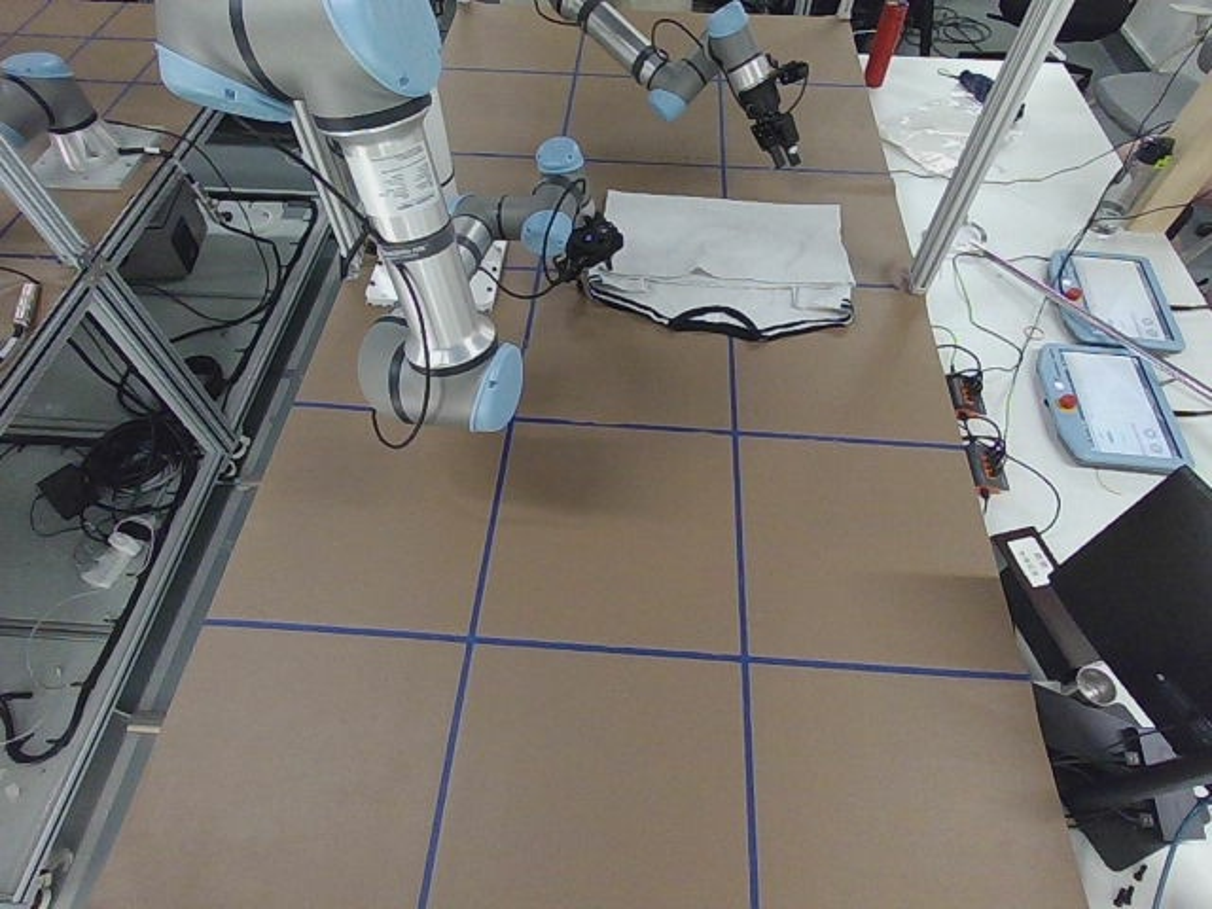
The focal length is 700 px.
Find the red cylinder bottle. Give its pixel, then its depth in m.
(889, 33), 1.982 m
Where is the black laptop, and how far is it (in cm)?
(1140, 591), 87.1 cm
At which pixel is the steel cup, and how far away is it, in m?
(1097, 682), 1.059 m
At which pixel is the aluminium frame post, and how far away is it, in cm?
(1040, 31), 101.5 cm
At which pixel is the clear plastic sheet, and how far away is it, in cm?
(936, 127), 197.1 cm
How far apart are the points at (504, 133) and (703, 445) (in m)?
1.05
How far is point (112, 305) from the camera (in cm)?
161.2
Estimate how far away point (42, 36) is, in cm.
209.8
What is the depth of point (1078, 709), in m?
1.03
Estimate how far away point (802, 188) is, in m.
1.65
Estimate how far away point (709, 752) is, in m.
0.94
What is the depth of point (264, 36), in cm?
61.0
